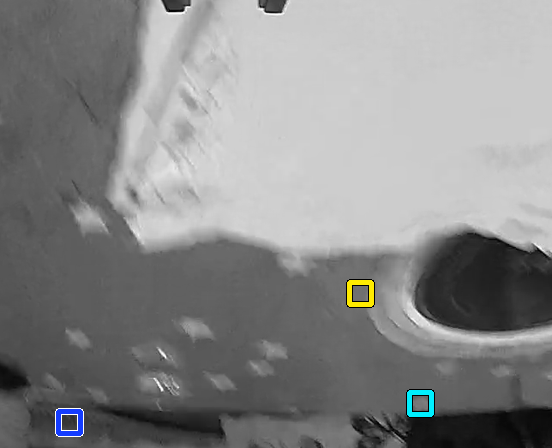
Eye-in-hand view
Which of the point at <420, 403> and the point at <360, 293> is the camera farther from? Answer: the point at <420, 403>
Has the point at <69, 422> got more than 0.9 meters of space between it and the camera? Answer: yep
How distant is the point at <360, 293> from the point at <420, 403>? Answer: roughly 0.293 meters
